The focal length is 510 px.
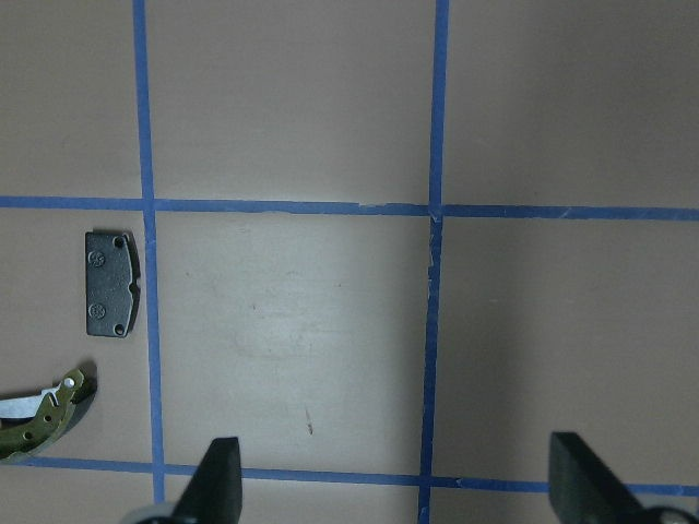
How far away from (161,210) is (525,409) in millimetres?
352

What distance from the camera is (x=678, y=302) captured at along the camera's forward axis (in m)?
0.413

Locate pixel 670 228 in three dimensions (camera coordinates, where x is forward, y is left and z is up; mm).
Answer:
(404, -254, 28)

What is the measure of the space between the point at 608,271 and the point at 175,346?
14.56 inches

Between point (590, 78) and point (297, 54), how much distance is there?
229 millimetres

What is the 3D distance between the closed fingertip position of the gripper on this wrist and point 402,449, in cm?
30.3

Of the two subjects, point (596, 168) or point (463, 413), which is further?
point (463, 413)

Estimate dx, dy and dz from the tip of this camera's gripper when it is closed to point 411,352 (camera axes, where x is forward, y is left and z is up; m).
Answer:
(0.270, -0.038, -0.017)

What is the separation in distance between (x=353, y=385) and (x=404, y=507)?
0.121 meters

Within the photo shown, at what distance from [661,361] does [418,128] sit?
0.279 metres

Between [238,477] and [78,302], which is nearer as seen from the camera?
[238,477]

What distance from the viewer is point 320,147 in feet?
1.345

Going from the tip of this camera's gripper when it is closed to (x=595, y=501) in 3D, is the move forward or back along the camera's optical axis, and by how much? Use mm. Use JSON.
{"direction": "back", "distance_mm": 43}

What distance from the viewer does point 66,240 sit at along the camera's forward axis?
433 mm

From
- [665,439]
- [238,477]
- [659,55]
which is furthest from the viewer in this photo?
[665,439]

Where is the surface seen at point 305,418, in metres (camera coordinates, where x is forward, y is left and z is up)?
(0.444, 0.041, -0.136)

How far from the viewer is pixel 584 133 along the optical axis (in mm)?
398

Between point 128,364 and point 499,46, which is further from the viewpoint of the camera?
point 128,364

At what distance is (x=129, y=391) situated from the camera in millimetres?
449

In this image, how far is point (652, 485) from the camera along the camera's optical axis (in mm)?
435

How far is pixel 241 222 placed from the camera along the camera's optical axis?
1.385 feet

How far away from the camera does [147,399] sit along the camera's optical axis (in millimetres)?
449

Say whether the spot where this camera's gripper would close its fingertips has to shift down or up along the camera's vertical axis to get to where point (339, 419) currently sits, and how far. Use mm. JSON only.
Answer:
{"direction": "down", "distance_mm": 79}

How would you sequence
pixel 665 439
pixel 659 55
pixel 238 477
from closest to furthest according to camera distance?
pixel 238 477, pixel 659 55, pixel 665 439

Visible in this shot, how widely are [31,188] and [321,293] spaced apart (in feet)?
0.858

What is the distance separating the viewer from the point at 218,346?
43.9 cm

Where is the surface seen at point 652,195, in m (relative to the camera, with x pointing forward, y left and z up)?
(0.402, -0.238, 0.054)
